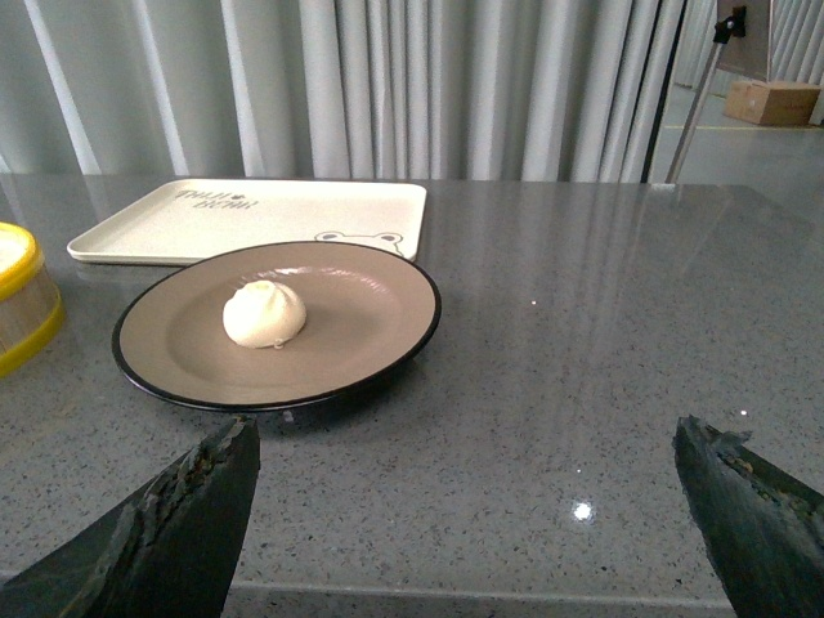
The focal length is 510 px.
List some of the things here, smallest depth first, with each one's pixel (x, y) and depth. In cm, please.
yellow tape roll: [31, 307]; 39.2 cm
brown plate: [371, 310]; 40.1 cm
cream plastic tray: [180, 222]; 64.2 cm
white curtain: [361, 89]; 73.8 cm

